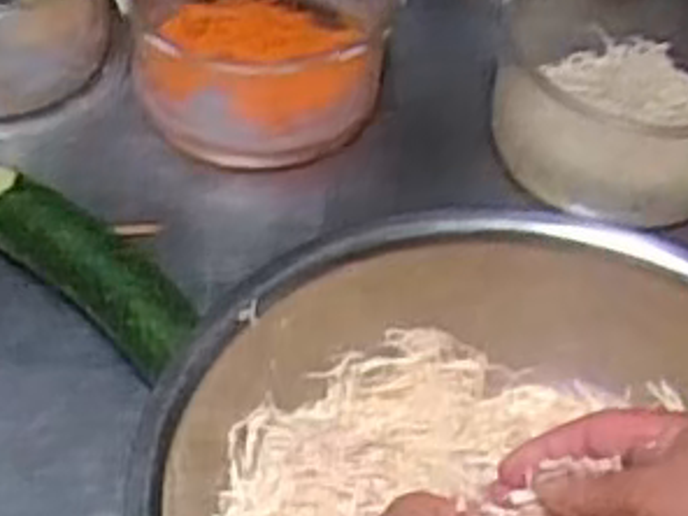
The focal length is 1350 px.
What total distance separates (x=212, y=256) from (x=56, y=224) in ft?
0.338

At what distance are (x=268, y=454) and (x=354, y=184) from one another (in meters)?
0.286

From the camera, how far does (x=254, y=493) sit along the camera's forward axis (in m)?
0.650

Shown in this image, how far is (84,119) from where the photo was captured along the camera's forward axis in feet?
2.907

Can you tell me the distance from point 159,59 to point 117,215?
9.7 cm

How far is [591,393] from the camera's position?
0.715m

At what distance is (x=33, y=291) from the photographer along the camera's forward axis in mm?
769

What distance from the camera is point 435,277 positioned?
69.1cm

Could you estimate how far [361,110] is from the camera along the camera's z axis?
0.870 m

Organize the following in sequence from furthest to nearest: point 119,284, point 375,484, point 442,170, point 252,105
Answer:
point 442,170, point 252,105, point 119,284, point 375,484

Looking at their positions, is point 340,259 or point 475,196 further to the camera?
point 475,196

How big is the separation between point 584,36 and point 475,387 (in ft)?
1.048

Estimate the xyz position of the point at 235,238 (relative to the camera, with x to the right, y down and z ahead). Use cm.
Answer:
(-6.7, -1.2, 84.3)

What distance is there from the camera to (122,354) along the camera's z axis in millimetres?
744

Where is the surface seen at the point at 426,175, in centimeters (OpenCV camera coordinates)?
(5.5, -5.5, 92.0)

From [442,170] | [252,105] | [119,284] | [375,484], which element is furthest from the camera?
[442,170]

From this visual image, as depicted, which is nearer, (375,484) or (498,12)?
(375,484)

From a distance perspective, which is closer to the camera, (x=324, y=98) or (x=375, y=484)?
(x=375, y=484)

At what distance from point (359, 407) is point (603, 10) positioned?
37.0 cm

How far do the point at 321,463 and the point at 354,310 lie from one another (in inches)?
3.21

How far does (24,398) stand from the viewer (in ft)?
2.390

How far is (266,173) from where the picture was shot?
34.12 inches

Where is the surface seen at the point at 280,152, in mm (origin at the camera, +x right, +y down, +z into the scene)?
(-41, -67, 861)
